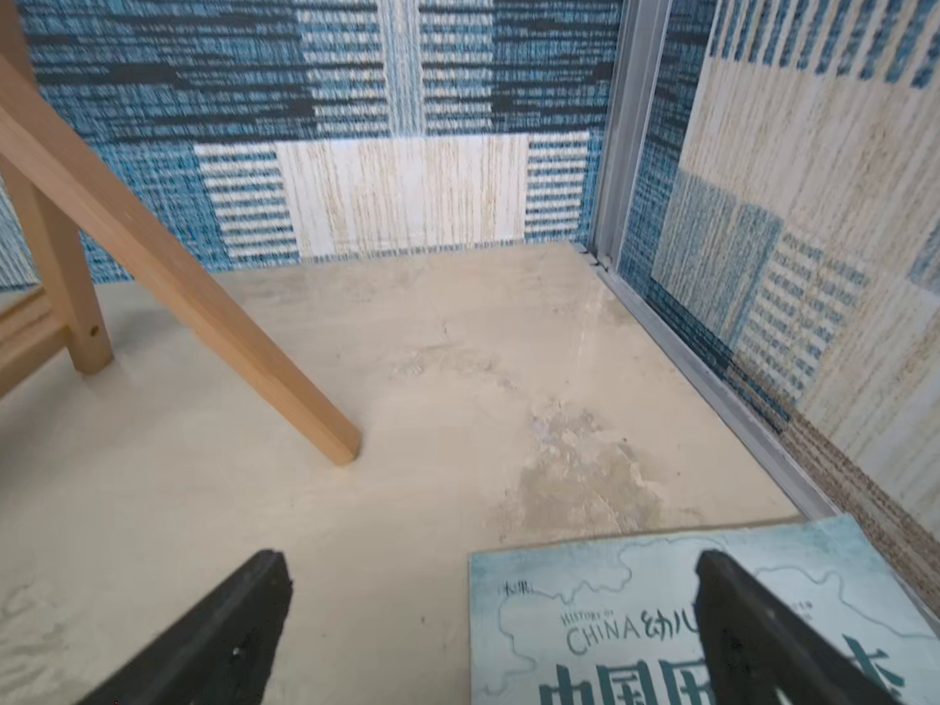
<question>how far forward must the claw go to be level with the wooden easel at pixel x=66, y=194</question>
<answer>97 millimetres</answer>
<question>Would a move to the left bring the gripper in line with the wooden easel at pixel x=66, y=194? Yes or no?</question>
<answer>yes</answer>
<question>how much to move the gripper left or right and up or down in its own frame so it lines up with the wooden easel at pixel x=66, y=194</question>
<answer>157 millimetres left / 62 millimetres up</answer>
